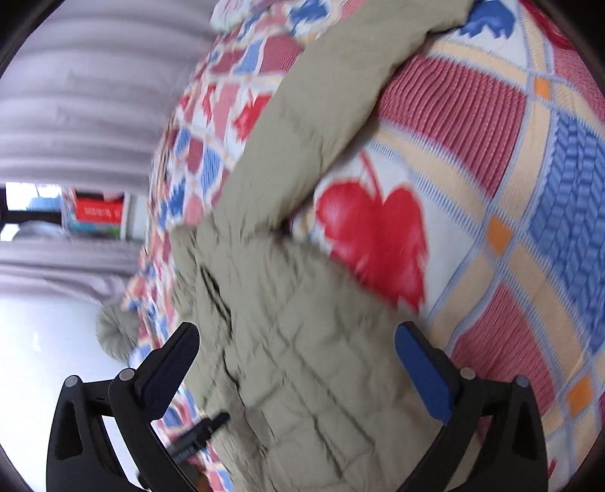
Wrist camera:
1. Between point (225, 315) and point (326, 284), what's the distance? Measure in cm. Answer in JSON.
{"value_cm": 21.3}
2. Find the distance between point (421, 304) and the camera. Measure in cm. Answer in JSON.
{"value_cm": 13.5}
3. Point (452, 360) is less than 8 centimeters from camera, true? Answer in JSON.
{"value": false}
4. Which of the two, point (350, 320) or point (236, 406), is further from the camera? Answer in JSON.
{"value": "point (236, 406)"}
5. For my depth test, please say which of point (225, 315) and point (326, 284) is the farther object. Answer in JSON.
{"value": "point (225, 315)"}
